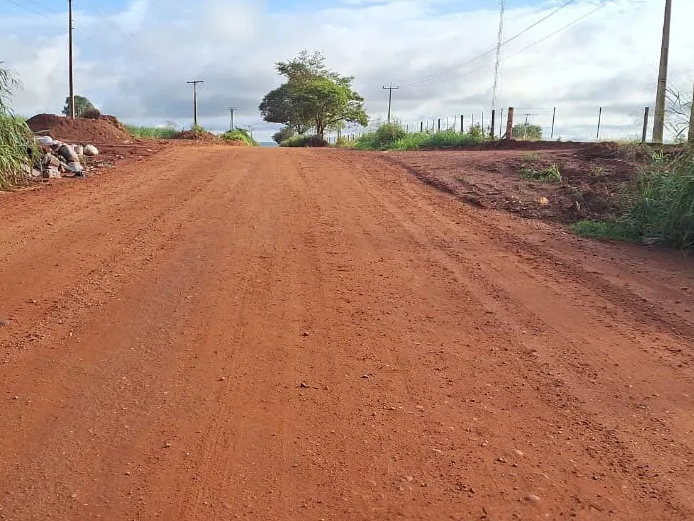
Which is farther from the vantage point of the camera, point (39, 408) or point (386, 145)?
point (386, 145)

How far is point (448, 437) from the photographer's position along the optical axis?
3.66 meters

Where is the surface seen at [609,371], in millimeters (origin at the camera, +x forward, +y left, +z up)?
(4725, -1440, -628)

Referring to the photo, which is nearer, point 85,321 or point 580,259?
point 85,321

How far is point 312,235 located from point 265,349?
12.9ft

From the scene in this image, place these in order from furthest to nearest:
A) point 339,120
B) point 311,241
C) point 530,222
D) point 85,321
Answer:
point 339,120, point 530,222, point 311,241, point 85,321

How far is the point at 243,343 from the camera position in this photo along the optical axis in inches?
185

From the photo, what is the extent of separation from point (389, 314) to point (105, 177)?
34.1ft

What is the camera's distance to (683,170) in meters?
9.64

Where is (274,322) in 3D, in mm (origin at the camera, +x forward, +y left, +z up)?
(5197, 474, -398)

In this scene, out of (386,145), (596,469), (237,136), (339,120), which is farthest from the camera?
(339,120)

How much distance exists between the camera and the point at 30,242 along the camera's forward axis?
738 centimetres

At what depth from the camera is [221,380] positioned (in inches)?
162

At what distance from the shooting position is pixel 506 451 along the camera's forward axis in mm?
3568

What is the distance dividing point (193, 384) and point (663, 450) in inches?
85.8

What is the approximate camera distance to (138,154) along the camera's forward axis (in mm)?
20535

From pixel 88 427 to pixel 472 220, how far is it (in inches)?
292

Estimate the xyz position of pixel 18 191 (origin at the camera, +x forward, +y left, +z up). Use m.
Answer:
(12.08, 5.08, 1.09)

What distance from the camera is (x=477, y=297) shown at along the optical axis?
6.23 metres

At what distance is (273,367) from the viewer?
4.35 meters

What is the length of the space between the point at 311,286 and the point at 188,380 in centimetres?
228

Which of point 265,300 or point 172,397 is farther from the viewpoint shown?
point 265,300

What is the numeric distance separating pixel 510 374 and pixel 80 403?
230 cm
